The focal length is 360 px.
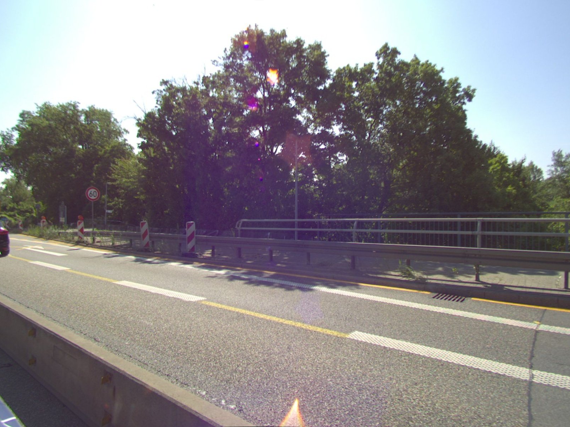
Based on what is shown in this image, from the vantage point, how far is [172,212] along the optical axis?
22143 millimetres

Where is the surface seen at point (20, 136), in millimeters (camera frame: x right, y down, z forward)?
(-38540, -10910, 49226)

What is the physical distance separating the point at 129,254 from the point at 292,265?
302 inches

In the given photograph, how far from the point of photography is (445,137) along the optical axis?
13078 mm

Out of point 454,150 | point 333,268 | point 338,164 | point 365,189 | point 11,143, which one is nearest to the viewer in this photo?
point 333,268

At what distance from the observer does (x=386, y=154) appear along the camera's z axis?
13323 mm

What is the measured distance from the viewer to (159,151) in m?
22.1

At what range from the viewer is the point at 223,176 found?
17508mm

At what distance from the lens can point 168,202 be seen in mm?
21733

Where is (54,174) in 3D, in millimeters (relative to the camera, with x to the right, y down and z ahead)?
(-27633, -4535, 40873)

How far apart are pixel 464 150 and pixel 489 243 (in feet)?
10.3

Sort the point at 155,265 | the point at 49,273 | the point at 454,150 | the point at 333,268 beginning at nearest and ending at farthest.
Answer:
the point at 333,268 → the point at 49,273 → the point at 155,265 → the point at 454,150

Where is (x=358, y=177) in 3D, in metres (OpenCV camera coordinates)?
(2.89, -1.41, 14.33)

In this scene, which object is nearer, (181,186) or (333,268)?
(333,268)

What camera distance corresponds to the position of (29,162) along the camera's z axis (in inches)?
1902

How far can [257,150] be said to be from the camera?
1617 cm

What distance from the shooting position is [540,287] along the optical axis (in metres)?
6.69

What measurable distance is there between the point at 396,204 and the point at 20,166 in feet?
182

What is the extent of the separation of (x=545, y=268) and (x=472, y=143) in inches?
295

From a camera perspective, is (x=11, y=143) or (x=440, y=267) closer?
(x=440, y=267)

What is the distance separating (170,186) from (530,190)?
18.3m

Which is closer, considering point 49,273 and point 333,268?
point 333,268

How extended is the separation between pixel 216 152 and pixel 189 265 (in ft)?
31.3
